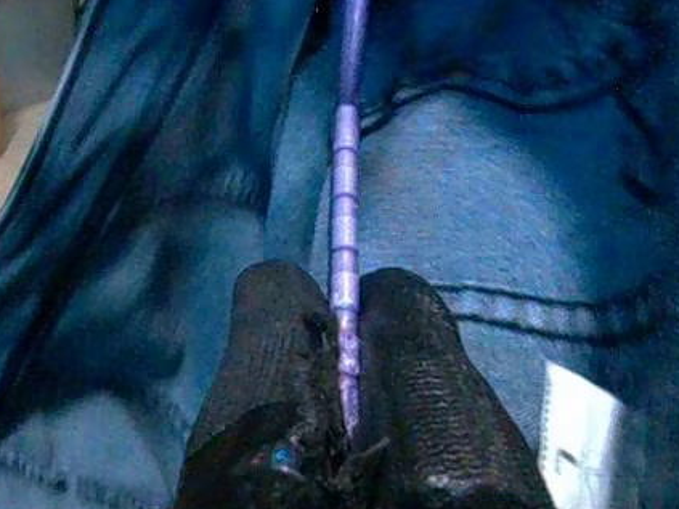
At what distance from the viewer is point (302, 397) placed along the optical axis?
0.066 meters

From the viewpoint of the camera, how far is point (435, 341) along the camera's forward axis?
76 mm

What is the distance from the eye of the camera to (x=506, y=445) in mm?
64

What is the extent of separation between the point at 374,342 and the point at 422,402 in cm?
1.4

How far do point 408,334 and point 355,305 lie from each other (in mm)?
13

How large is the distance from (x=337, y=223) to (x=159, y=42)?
0.339ft

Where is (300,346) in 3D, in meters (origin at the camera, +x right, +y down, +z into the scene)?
(-0.004, 0.010, 0.073)

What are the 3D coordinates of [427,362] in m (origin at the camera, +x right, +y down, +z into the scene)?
(0.010, 0.012, 0.072)

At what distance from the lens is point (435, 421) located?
6.4 centimetres

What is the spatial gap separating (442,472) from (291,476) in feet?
0.044

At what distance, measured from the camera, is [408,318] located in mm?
80

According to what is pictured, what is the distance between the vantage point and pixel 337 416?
69mm

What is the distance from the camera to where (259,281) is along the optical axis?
0.295 ft

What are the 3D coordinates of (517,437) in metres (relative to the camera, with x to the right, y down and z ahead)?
(0.018, 0.018, 0.066)

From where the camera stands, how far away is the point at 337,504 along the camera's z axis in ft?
0.199

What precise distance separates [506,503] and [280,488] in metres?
0.020

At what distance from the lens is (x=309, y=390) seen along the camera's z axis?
2.65 inches
